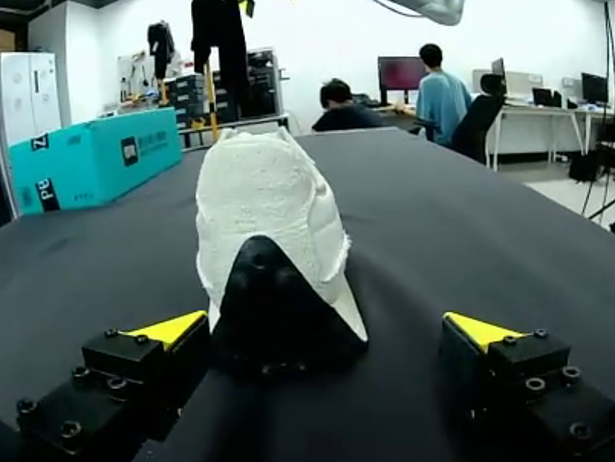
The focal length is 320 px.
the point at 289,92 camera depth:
3.10 m
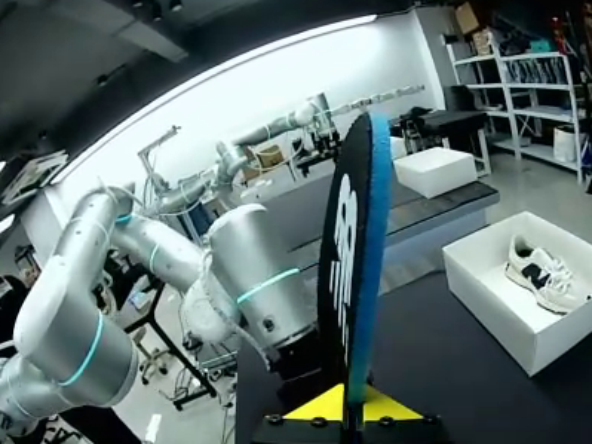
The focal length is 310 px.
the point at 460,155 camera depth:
1.39 m
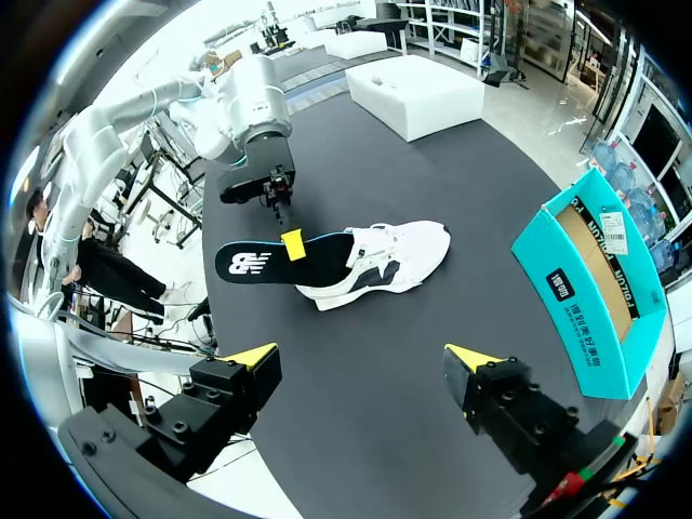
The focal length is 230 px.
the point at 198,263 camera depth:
1.57 m
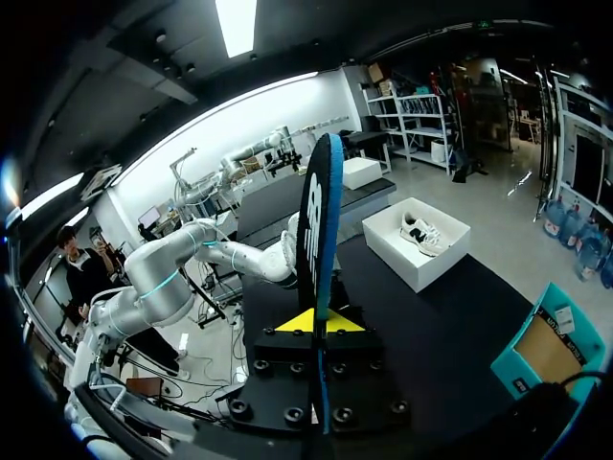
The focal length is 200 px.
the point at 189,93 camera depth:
2.54 m
